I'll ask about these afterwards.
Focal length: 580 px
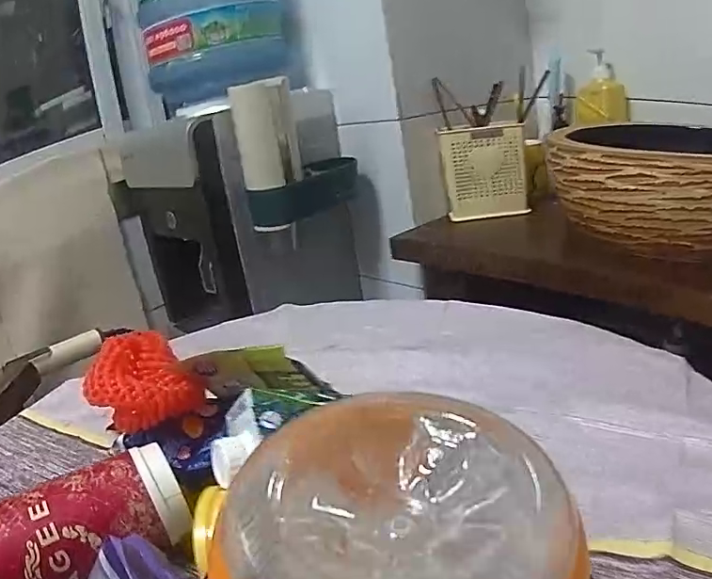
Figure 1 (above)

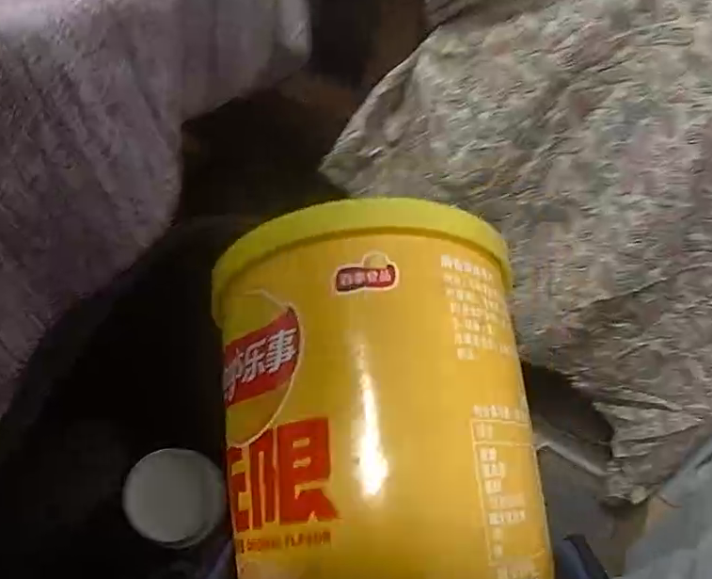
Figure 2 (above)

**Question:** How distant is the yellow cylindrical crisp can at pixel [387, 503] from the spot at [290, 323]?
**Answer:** 1.4 inches

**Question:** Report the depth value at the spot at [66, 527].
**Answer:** 10.0 inches

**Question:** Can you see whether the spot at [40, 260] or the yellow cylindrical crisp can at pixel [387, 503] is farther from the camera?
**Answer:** The spot at [40, 260]

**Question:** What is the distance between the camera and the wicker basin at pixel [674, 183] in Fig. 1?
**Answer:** 22.7 inches

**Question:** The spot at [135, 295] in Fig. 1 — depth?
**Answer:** 45.0 inches

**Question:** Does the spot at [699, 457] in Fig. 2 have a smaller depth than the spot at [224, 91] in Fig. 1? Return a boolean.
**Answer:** True

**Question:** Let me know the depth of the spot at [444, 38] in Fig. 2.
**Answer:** 23.7 inches

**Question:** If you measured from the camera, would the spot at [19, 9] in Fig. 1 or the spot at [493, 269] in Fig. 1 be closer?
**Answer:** The spot at [493, 269] in Fig. 1

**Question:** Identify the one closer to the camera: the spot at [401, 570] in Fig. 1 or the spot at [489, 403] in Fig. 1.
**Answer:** The spot at [401, 570] in Fig. 1

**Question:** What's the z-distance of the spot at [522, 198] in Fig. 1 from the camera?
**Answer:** 36.2 inches

